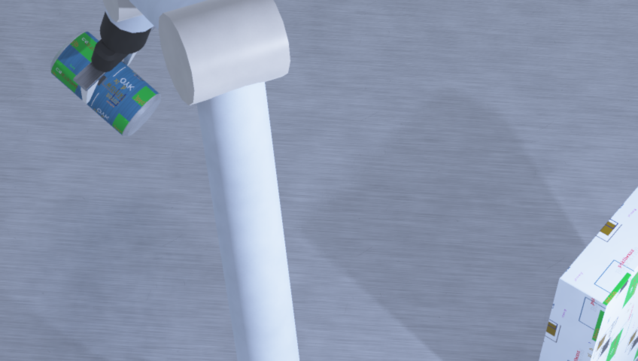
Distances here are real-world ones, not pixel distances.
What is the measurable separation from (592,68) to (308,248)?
1.687ft

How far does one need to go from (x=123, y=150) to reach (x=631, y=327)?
2.293 feet

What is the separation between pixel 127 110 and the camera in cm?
161.3

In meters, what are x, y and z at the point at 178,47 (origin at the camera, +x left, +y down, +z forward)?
(0.112, -0.106, 1.112)

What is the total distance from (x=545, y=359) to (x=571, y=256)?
30.4 centimetres

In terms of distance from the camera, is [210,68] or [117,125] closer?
[210,68]

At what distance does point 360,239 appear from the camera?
1.71 metres

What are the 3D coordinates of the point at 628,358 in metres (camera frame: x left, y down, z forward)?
(-0.346, 0.199, 1.557)

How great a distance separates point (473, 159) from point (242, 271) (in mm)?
639

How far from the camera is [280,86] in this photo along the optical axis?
74.51 inches

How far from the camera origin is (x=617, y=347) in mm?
1466

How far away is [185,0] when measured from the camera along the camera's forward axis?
1.19 meters

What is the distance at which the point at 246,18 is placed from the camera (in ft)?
3.66

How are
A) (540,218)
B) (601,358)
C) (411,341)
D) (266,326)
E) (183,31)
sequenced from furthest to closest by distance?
(540,218)
(411,341)
(601,358)
(266,326)
(183,31)

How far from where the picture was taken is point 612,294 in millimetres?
1321

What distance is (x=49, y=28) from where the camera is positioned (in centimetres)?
195.8

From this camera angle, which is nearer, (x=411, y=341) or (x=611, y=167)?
(x=411, y=341)
